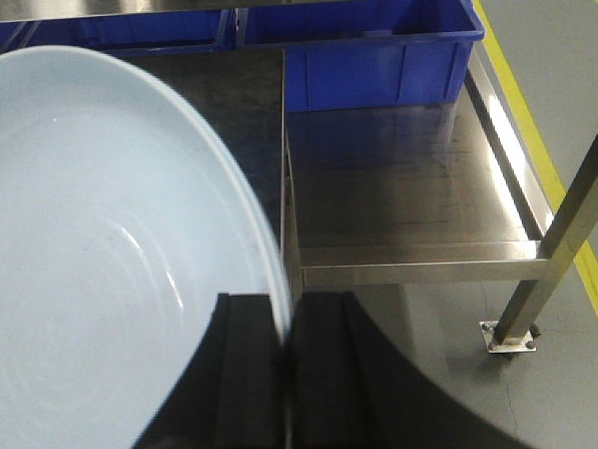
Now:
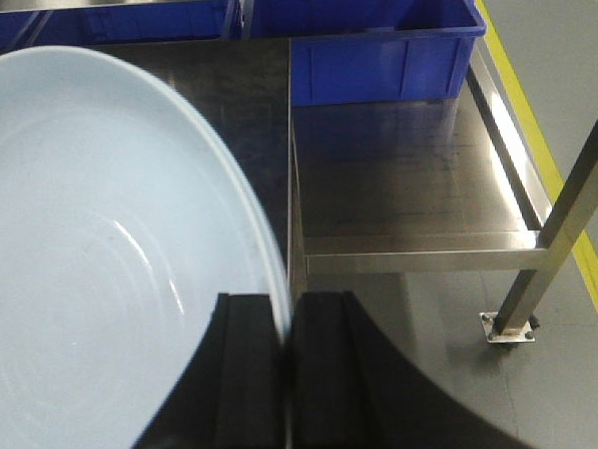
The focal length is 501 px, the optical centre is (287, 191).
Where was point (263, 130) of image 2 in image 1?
[256, 147]
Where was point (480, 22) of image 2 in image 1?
[478, 26]
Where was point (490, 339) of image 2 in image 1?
[490, 349]
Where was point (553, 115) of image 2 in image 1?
[552, 119]
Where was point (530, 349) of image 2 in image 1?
[531, 358]
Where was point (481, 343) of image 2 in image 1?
[481, 352]
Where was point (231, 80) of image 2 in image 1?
[223, 94]
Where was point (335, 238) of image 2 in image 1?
[332, 248]
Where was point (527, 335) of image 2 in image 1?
[528, 344]
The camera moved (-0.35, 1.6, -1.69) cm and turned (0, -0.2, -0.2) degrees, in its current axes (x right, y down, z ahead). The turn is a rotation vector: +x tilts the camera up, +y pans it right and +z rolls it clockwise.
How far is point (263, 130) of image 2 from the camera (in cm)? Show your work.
Same point in image 1: (256, 147)
Lens distortion: small
Corrected for the turn = (256, 147) rotated by (0, 0.2, 0.2) degrees = (258, 147)
Disparity in y = 147 - 130 = 17 px
Pixels from centre = 147 - 191 = -44 px
Depth = (focal length * move down - pixels from centre * move ahead) / disparity = (501 * 1.6 - (-44) * (-1.69)) / 17 = (801.6 - 74.36) / 17 = 727.24 / 17 = 42.8 cm
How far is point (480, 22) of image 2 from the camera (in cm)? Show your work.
Same point in image 1: (478, 26)
Lens distortion: small
Corrected for the turn = (478, 26) rotated by (0, 0.2, 0.2) degrees = (481, 26)
Disparity in y = 26 - 22 = 4 px, too small to triangulate
Estimated depth ~ 99.5 cm
